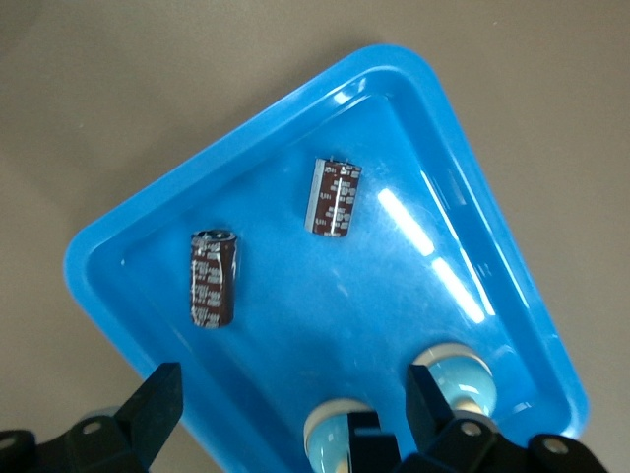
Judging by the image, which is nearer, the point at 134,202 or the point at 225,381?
the point at 134,202

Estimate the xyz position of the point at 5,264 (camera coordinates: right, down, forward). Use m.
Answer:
(-0.220, 0.017, 0.266)

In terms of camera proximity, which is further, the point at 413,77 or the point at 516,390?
the point at 516,390

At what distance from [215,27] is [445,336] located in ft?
0.888

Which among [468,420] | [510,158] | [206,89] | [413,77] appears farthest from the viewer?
[510,158]

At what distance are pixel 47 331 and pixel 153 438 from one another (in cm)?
21.5

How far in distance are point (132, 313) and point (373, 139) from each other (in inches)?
8.04

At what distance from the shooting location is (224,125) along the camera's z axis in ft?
0.817

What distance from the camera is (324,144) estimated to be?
25.3cm

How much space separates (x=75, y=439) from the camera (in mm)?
100

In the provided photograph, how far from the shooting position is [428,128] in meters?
0.232

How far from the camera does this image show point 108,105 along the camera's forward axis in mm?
243

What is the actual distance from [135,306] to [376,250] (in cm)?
17.6

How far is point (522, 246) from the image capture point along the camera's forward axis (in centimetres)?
28.2

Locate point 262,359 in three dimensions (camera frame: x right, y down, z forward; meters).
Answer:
(-0.043, 0.091, 0.294)

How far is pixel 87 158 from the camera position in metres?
0.250

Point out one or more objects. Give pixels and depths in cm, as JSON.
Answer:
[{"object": "tray", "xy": [90, 258], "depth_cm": 23.9}]

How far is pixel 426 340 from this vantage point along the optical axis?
0.297 m
